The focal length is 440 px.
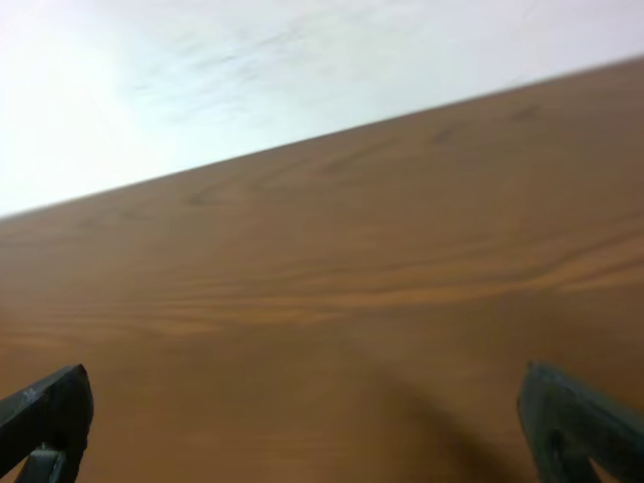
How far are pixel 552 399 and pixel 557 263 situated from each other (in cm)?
25.7

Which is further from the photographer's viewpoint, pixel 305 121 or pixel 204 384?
pixel 305 121

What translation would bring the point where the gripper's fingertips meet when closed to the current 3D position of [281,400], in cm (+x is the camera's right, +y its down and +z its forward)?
(-2.3, 7.2, 19.7)

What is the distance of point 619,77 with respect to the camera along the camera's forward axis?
49.2cm

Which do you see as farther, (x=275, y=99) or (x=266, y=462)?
(x=275, y=99)

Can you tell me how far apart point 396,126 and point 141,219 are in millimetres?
366

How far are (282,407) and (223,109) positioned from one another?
1.509ft

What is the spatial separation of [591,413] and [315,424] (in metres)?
0.217

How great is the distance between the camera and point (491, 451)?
229mm

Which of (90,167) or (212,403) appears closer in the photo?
(212,403)

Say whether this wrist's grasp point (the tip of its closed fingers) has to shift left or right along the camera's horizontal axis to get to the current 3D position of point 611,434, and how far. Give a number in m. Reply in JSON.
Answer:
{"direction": "right", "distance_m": 0.050}

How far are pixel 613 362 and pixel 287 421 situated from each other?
0.629 ft

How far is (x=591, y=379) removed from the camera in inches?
9.57

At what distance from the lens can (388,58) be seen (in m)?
0.549

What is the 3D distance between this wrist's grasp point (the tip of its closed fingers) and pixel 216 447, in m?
0.216

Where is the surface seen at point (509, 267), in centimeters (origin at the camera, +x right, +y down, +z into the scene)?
(13.6, 1.9, 32.3)

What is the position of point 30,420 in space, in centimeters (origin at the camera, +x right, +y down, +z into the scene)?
(-5.0, 3.1, 7.2)

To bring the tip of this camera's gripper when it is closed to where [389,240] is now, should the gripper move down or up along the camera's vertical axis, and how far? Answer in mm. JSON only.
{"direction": "up", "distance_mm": 35}

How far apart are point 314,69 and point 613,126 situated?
0.342m

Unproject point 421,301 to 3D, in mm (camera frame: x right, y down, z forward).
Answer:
(73, 44, 323)

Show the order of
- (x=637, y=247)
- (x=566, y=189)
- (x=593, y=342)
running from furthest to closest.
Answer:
(x=566, y=189) > (x=637, y=247) > (x=593, y=342)

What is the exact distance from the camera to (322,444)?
258mm

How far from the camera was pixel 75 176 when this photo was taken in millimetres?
724

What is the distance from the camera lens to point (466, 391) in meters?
0.259

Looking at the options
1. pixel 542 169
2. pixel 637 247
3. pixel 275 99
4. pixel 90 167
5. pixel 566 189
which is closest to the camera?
pixel 637 247

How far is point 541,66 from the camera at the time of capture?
0.535 meters

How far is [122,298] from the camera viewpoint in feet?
1.469
